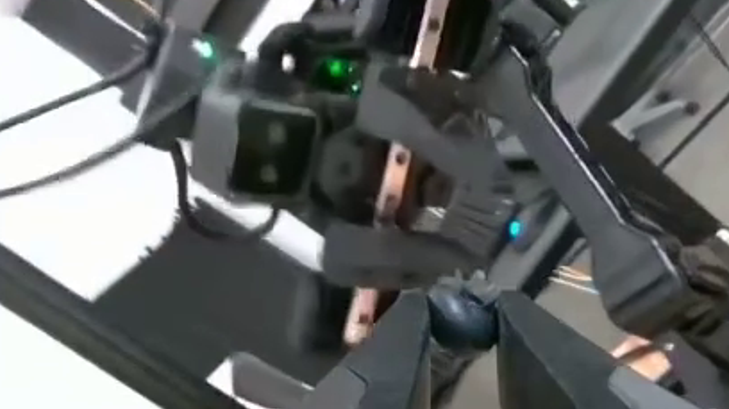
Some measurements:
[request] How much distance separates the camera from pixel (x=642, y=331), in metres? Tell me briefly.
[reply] Depth: 0.456 metres.
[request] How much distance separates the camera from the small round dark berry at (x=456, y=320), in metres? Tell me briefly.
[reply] Depth: 0.099 metres.
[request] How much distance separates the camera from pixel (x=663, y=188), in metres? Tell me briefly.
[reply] Depth: 0.938 metres.
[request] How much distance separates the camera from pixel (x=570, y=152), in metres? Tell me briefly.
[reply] Depth: 0.507 metres.
